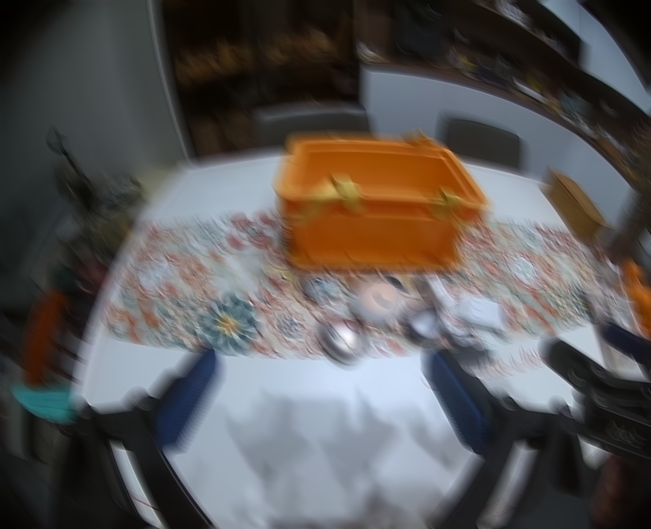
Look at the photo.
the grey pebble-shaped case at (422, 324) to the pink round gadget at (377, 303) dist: 67 mm.
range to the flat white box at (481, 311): 327 mm.
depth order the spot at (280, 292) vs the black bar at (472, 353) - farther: The spot at (280, 292).
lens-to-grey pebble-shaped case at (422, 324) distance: 311 mm.
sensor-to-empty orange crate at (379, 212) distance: 308 mm.
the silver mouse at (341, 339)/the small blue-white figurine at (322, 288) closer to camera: The silver mouse.
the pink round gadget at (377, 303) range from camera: 327 mm.
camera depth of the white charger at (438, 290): 332 mm.
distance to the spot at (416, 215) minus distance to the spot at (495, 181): -286 mm.
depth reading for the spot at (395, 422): 262 mm.
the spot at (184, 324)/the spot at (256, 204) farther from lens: The spot at (256, 204).
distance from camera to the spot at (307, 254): 395 mm.
